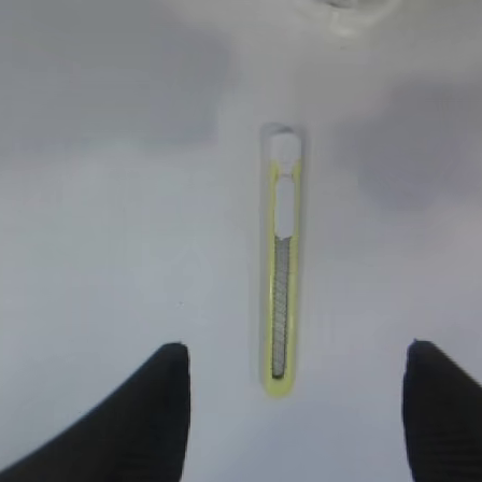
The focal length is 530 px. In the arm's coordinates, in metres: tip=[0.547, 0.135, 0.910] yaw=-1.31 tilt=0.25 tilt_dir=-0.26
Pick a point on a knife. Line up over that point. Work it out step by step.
Knife: pixel (282, 264)
Where the gripper would land: (258, 261)
Gap right in the picture: about 0.011 m
Gap up in the picture: about -0.001 m
Picture right, in the arm's axes = (cos(yaw), sin(yaw)) = (cos(-1.31), sin(-1.31)) = (0.258, -0.966)
Picture up, in the arm's axes = (-sin(yaw), cos(yaw)) = (0.966, 0.258)
Move = gap right * picture right + gap up * picture up = 0.011 * (0.258, -0.966) + (-0.001) * (0.966, 0.258) = (0.002, -0.011) m
New position = tip + move = (0.547, 0.135) + (0.002, -0.011) = (0.549, 0.124) m
Length of the move = sqrt(0.002^2 + (-0.011)^2) = 0.011 m
Lined up before moving (within 0.02 m)? 0.011 < 0.02, so yes
